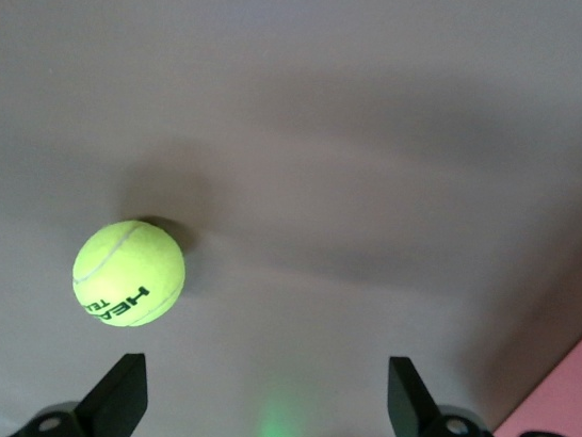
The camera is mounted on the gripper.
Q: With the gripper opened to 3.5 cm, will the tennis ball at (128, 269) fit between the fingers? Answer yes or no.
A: No
